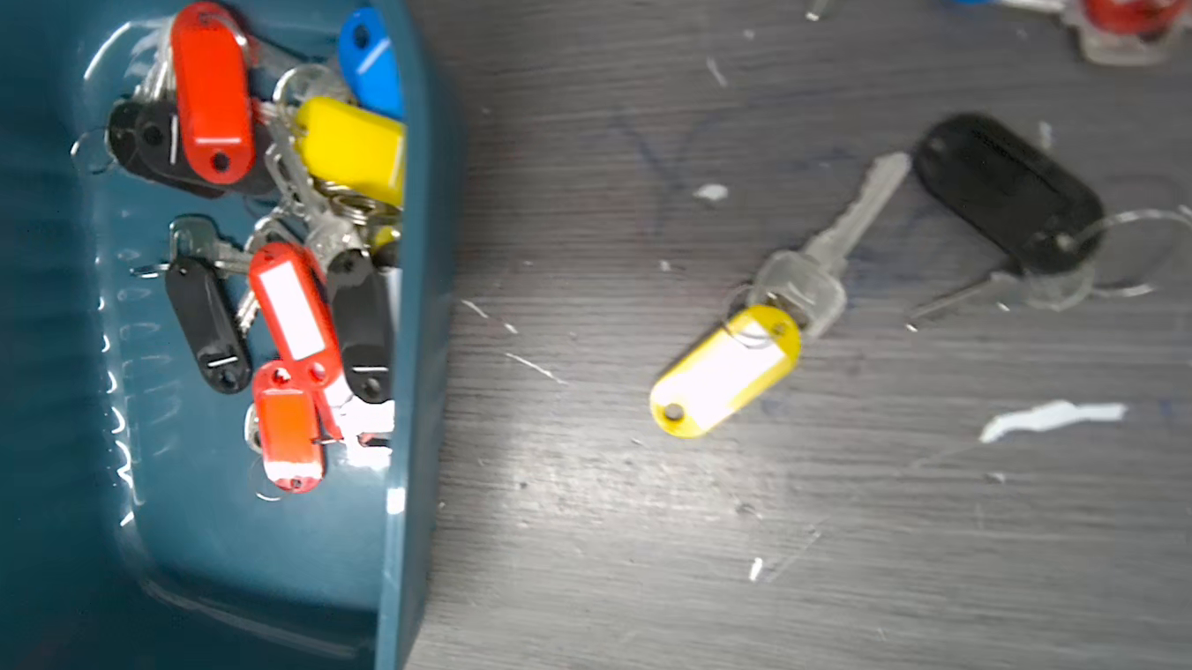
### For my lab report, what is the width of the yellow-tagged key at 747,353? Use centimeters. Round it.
2 centimeters.

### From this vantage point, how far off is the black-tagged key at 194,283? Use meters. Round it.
0.20 meters.

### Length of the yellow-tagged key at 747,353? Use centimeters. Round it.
5 centimeters.

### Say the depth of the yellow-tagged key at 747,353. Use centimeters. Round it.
18 centimeters.

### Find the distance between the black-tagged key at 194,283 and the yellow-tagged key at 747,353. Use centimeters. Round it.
18 centimeters.

